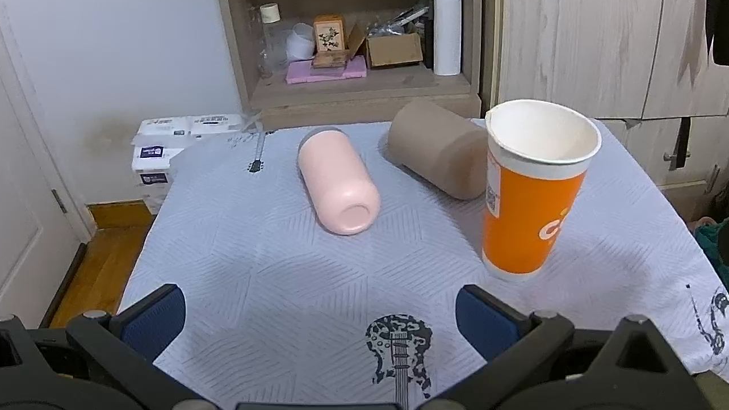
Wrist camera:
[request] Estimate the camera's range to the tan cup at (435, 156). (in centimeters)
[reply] 40.5 centimeters
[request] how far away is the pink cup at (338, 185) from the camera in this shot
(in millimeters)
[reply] 377 millimeters
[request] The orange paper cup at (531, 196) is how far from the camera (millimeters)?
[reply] 265 millimeters
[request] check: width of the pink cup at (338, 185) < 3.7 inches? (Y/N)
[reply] Y
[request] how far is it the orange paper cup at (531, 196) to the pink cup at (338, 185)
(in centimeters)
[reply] 17.0 centimeters
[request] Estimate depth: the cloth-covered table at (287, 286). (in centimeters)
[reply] 36.1 centimeters
